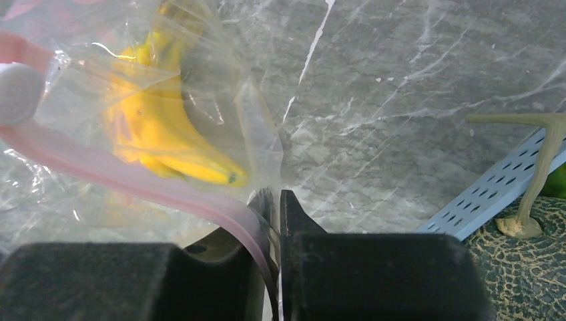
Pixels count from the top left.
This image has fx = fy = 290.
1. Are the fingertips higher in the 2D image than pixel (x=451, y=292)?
yes
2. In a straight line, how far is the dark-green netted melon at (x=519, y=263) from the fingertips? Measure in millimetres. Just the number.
138
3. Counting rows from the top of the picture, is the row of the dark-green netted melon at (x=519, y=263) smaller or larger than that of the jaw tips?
larger
